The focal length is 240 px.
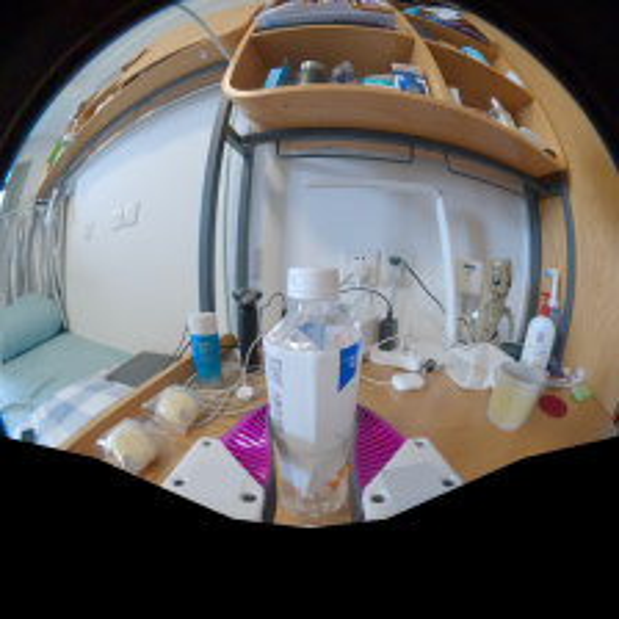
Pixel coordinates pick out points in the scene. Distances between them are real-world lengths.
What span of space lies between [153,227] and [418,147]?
78.9 cm

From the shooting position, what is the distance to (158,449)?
0.647 feet

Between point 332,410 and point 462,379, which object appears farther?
point 462,379

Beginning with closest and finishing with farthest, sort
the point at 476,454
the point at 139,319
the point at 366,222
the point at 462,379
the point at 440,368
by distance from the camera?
1. the point at 476,454
2. the point at 462,379
3. the point at 440,368
4. the point at 366,222
5. the point at 139,319

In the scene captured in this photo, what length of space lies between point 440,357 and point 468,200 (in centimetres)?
42.4

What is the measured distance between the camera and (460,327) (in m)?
0.53

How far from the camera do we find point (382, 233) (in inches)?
21.50

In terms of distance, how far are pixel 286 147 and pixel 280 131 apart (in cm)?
8.7

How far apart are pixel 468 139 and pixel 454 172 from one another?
3.75 inches

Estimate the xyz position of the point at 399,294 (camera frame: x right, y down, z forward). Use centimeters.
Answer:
(21.6, -3.4, 56.5)

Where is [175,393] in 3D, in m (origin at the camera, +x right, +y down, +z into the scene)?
(-0.177, 0.112, 0.265)

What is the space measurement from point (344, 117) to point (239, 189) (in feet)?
1.12

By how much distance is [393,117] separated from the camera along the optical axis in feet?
1.08

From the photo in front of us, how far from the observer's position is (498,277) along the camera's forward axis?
0.39m

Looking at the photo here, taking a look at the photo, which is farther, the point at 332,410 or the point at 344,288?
the point at 344,288

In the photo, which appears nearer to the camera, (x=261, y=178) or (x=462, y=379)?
(x=462, y=379)

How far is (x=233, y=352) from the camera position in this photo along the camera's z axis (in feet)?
1.78

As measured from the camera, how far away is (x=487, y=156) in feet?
1.15

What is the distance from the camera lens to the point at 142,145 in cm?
58.5

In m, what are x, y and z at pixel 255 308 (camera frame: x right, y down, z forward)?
(-0.102, 0.000, 0.437)

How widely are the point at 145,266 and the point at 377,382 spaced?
77.0cm

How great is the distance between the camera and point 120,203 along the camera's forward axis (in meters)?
0.64

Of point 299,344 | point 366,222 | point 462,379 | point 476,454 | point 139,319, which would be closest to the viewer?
point 299,344
